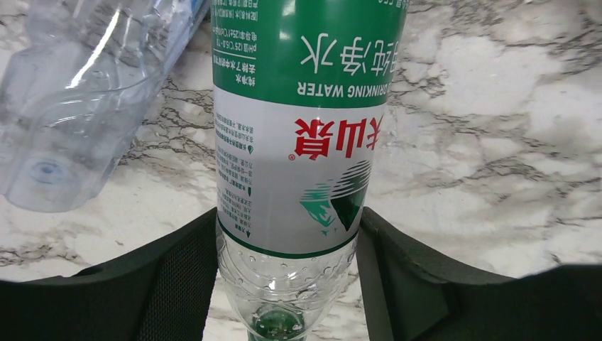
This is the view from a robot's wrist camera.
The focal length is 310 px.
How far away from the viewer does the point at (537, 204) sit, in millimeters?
191 mm from the camera.

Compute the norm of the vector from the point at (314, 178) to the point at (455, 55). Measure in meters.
~0.120 m

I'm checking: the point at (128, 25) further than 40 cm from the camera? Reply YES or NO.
NO

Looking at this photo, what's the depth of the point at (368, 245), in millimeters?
Roughly 116 mm.

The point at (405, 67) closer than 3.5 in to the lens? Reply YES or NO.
NO

